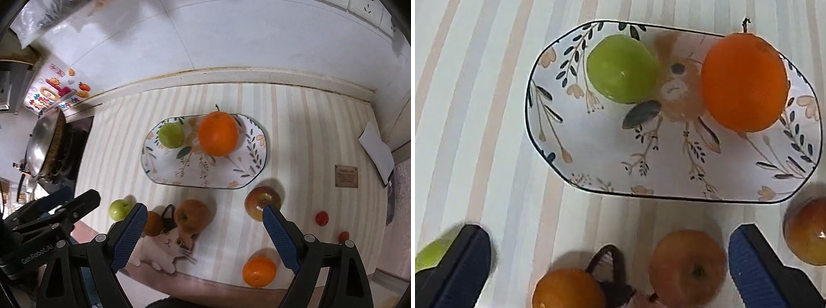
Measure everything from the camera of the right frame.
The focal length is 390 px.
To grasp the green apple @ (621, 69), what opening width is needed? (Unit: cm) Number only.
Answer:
6.1
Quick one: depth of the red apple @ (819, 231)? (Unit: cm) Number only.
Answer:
28.5
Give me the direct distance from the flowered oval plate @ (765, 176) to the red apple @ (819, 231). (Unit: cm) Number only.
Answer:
7.3
